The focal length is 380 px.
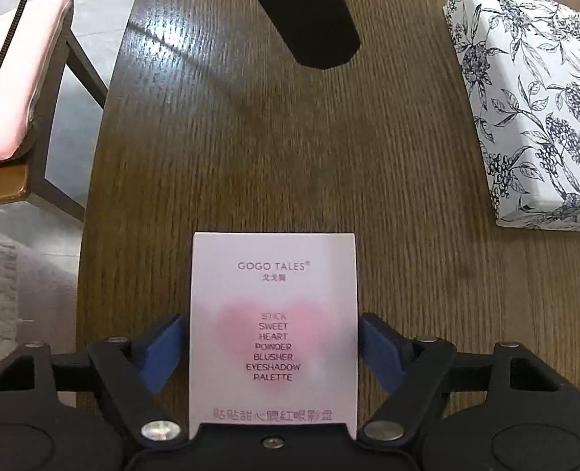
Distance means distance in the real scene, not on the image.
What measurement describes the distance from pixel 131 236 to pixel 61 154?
1068 millimetres

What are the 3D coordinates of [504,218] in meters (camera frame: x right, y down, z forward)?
(0.103, -0.008, 0.161)

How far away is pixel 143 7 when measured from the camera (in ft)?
0.627

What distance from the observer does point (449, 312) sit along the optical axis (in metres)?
0.156

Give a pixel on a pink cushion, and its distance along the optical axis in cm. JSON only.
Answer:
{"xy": [2, 83], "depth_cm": 48.1}

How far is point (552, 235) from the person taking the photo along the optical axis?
0.166 meters

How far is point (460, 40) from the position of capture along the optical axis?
18.8cm

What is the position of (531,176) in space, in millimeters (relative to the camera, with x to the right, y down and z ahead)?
(107, -26, 143)

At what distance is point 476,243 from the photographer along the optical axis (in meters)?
0.164

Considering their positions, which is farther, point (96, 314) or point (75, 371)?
point (96, 314)

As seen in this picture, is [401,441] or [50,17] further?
[50,17]

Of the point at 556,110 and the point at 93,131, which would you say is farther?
the point at 93,131

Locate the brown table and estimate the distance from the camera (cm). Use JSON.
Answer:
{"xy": [277, 148], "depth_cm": 17.0}

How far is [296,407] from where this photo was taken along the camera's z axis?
11.7 cm

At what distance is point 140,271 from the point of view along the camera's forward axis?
155mm

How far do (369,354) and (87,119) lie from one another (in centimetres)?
118.4

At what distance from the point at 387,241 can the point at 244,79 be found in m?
0.105

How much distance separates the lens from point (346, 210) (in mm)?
165

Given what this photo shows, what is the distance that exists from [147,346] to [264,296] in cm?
4.4
